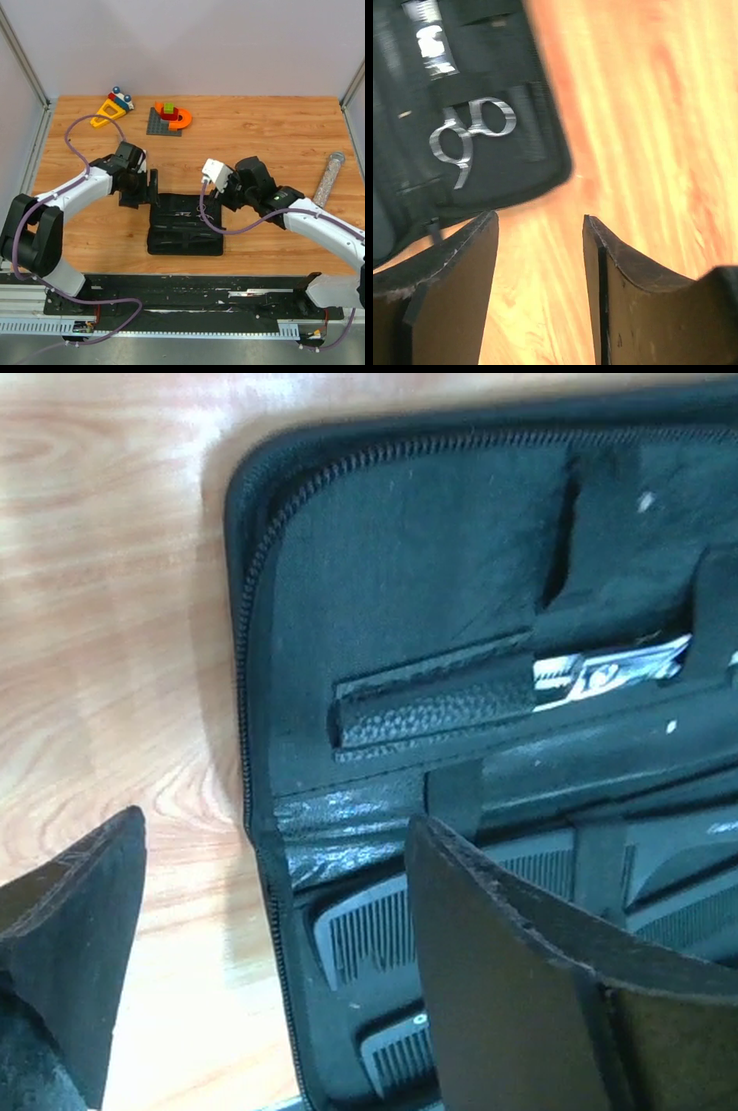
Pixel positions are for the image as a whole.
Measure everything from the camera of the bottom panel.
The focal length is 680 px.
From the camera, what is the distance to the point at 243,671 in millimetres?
148

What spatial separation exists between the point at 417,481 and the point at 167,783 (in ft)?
0.302

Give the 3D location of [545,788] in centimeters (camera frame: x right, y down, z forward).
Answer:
(5.3, 1.4, 21.5)

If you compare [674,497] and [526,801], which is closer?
[674,497]

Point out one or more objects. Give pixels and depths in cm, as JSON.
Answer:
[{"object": "case", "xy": [387, 523], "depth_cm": 14.3}]

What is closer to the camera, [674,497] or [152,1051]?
[674,497]

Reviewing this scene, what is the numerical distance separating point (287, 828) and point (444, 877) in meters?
0.077

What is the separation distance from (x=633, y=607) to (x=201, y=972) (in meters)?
0.166

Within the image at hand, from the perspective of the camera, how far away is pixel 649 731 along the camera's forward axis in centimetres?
22.1

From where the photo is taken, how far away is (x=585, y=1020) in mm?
64

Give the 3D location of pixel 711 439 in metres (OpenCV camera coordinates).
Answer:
(0.078, -0.070, 0.166)

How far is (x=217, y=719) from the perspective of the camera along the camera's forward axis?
0.535 feet

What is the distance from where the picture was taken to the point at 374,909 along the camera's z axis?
19.9 cm

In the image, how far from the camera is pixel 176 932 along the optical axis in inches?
7.72

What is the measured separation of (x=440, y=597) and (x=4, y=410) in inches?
3.82

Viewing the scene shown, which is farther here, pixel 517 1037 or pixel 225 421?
pixel 225 421

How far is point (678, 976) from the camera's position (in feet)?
0.232

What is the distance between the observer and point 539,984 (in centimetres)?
7.5
